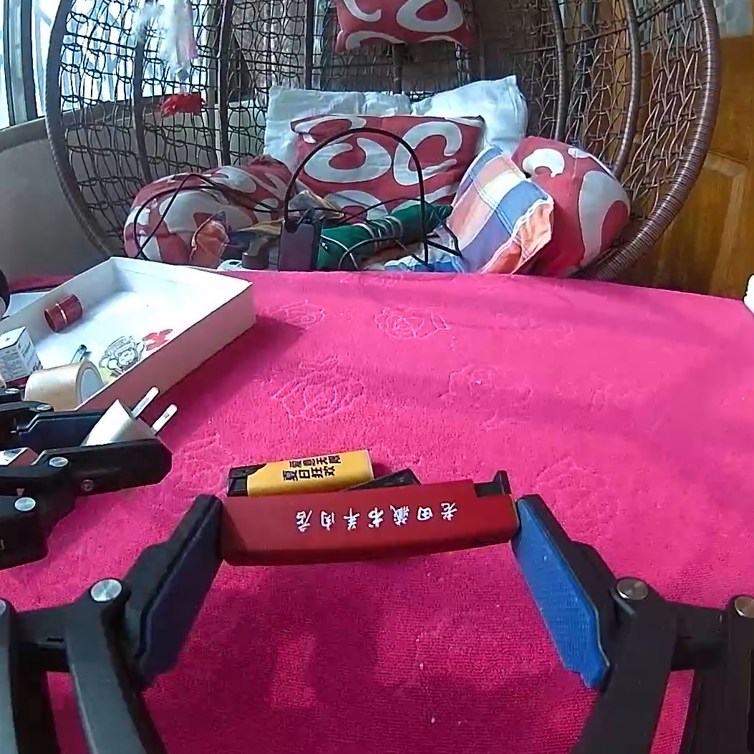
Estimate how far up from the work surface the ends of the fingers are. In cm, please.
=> 8 cm
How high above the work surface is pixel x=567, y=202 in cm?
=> 8 cm
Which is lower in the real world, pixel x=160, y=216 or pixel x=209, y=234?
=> pixel x=209, y=234
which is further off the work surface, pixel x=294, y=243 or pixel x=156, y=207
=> pixel x=156, y=207
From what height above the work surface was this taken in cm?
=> 19 cm
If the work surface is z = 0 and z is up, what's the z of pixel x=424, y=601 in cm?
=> 0 cm
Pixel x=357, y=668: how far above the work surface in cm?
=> 0 cm
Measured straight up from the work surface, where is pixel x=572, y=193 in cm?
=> 9 cm
